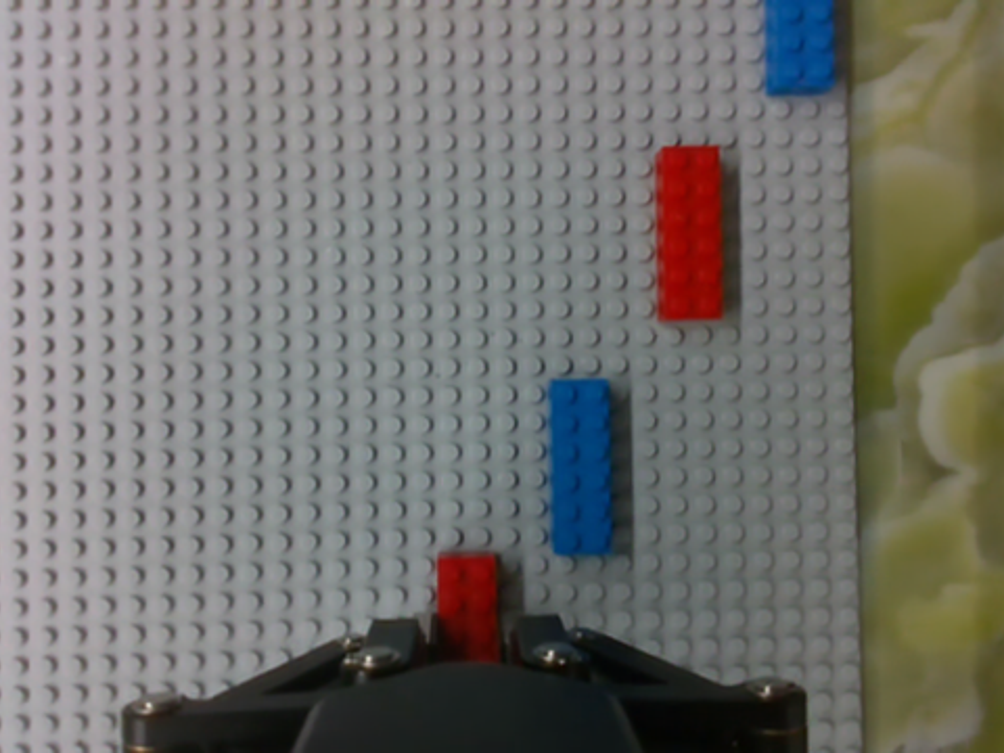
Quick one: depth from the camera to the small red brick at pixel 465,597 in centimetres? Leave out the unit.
25
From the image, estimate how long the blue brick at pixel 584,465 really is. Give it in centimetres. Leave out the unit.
5
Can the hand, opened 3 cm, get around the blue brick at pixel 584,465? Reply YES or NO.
YES
